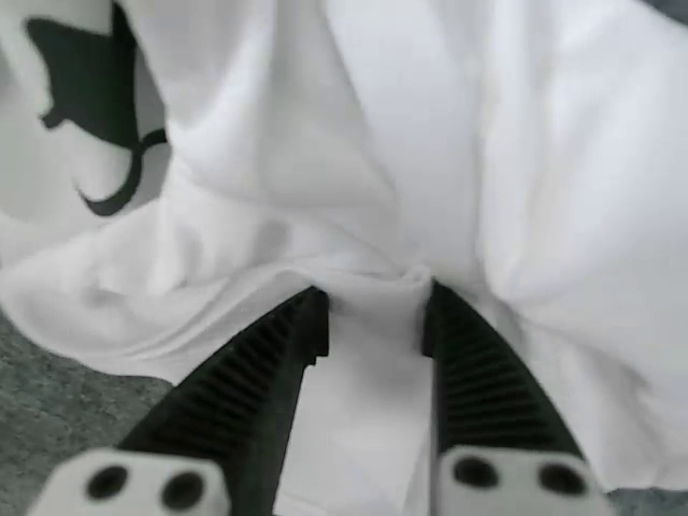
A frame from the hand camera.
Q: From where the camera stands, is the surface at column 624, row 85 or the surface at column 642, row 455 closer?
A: the surface at column 624, row 85
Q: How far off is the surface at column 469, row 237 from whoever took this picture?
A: about 11.7 centimetres
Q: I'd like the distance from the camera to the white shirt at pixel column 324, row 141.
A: about 10.7 centimetres
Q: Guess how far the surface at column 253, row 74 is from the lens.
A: about 9.7 centimetres
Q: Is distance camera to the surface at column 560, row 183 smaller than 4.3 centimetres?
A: no
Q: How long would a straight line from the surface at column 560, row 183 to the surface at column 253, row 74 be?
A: about 6.9 centimetres
